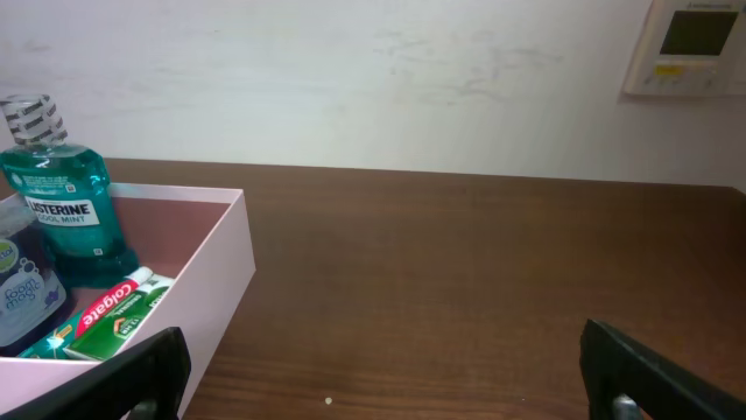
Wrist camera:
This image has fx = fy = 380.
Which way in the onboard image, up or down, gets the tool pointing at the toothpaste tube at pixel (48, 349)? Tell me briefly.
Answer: Down in the wrist-cam view.
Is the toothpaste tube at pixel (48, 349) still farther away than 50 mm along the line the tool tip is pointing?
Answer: Yes
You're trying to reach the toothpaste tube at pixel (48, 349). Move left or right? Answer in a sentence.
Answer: I'm going with left.
